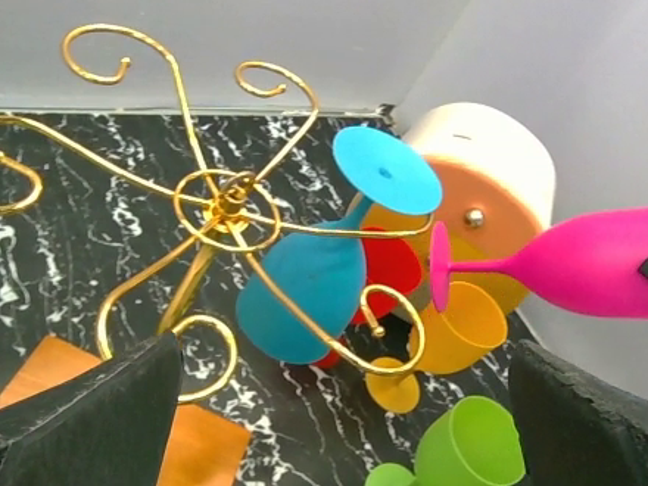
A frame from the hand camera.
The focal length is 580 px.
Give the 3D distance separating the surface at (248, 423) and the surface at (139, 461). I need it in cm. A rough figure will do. 48cm
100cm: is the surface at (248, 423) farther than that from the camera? no
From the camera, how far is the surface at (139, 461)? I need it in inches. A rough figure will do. 5in
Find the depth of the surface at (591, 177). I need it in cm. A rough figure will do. 82cm
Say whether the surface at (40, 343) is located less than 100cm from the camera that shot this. yes
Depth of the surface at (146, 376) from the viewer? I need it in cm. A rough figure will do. 13cm
